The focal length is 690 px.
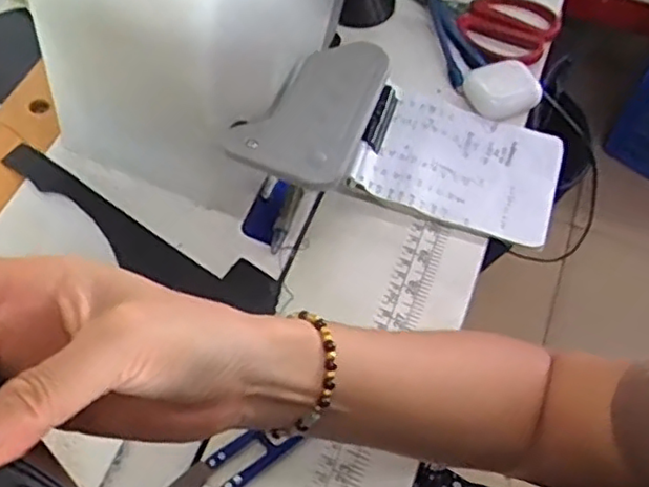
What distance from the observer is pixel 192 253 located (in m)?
0.455

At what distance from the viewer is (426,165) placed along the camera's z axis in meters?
0.504

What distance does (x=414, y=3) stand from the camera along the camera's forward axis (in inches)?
24.39

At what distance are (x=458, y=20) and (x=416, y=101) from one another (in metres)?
0.113

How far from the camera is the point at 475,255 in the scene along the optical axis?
47.7 centimetres

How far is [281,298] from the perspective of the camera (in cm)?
45.4

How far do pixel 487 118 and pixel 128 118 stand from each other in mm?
277

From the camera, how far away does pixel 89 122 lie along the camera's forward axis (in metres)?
0.437

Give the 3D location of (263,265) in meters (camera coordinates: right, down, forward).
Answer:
(-0.041, 0.014, 0.462)

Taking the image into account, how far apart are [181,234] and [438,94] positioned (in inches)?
9.33

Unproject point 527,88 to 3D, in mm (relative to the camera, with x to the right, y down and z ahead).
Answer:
(158, -121, 540)

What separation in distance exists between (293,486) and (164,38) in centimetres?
25.0

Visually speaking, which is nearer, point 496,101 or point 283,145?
point 283,145

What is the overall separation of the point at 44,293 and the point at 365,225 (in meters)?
0.296

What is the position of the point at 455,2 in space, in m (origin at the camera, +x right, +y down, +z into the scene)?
(0.119, -0.220, 0.631)

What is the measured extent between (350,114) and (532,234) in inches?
6.30

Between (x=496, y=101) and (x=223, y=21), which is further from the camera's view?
(x=496, y=101)

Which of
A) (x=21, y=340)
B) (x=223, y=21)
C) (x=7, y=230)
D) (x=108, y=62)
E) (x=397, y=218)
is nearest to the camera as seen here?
(x=21, y=340)

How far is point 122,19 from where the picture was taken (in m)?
0.333

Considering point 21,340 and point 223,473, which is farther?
point 223,473

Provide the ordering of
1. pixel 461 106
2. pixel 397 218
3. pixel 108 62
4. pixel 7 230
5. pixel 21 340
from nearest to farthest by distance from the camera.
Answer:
pixel 21 340
pixel 108 62
pixel 7 230
pixel 397 218
pixel 461 106

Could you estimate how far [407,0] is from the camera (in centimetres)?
62.3

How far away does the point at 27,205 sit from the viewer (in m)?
0.452
